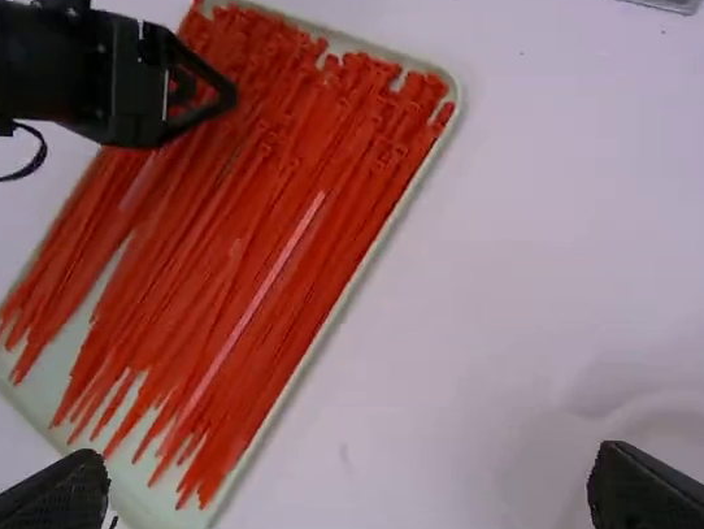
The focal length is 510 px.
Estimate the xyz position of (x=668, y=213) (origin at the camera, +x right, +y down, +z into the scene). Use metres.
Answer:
(0.183, -0.029, 0.295)

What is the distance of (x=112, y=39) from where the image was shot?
0.25m

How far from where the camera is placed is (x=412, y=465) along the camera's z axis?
29.6cm

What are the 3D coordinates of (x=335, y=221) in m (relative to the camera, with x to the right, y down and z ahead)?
(-0.011, -0.029, 0.347)

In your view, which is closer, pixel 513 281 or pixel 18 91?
pixel 18 91

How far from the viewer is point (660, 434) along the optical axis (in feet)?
0.86

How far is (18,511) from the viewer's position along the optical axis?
0.226 ft

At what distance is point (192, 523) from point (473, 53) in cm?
37.1

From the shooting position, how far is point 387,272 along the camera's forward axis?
1.101 ft

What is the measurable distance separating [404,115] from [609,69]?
133mm

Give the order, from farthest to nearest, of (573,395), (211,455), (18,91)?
1. (211,455)
2. (573,395)
3. (18,91)

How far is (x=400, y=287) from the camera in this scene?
0.33m

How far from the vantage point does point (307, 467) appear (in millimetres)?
314

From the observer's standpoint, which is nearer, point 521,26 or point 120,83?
point 120,83

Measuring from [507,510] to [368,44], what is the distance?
0.33 m

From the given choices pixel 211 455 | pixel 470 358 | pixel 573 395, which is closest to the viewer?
pixel 573 395

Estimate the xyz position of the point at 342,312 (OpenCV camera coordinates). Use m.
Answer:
(-0.006, 0.032, 0.336)

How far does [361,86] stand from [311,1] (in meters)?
0.11

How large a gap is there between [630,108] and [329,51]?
0.708ft

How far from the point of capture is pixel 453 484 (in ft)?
0.94

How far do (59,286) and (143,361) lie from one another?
11.3cm

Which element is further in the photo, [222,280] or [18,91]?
[222,280]

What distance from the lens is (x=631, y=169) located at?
1.013 ft
